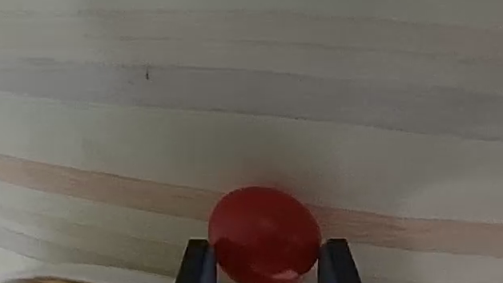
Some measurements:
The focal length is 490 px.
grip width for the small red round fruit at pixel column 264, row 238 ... 0.030m
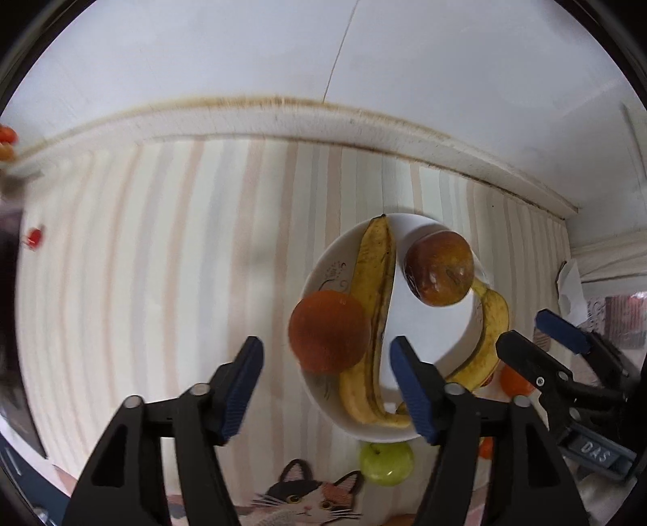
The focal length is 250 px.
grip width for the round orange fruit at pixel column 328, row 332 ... 0.054m
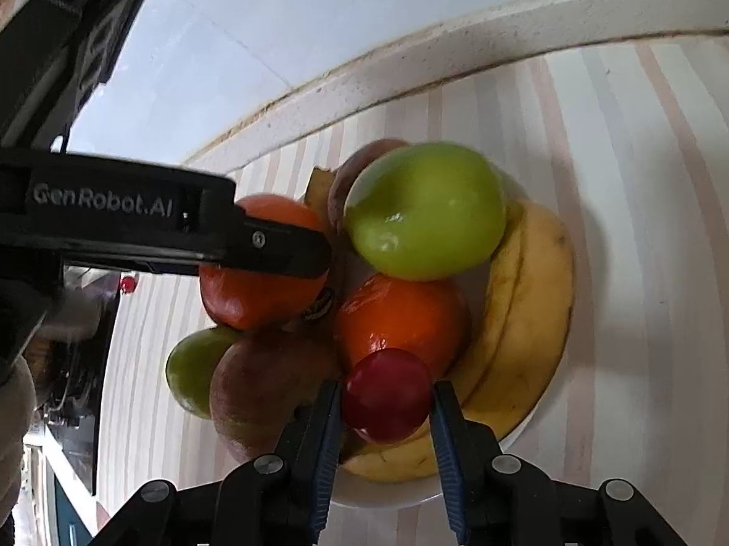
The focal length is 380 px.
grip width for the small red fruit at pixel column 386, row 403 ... 0.027m
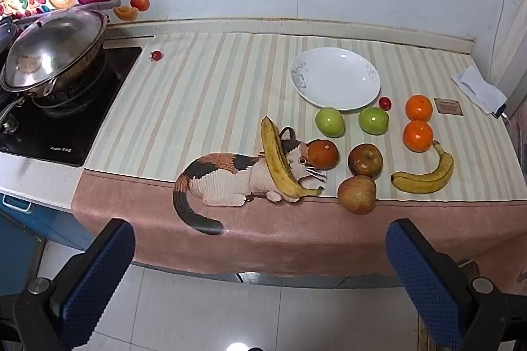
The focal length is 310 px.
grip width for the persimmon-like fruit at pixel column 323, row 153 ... 0.062m
